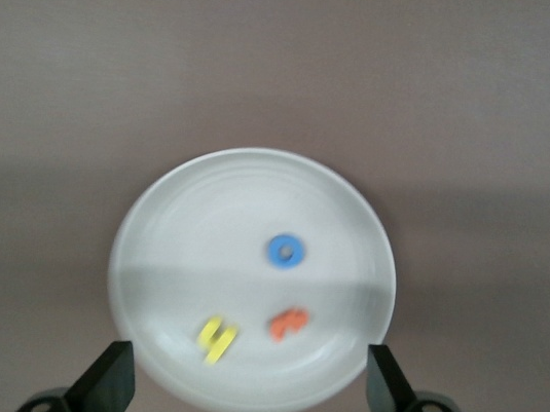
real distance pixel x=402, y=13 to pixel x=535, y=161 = 13.8 cm
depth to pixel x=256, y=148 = 26.3 cm
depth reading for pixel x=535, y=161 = 27.5 cm
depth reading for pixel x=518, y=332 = 30.1 cm
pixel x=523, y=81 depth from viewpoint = 26.5 cm
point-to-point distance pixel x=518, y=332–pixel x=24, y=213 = 38.9 cm
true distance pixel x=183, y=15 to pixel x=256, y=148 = 10.3 cm
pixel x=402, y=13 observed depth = 26.1 cm
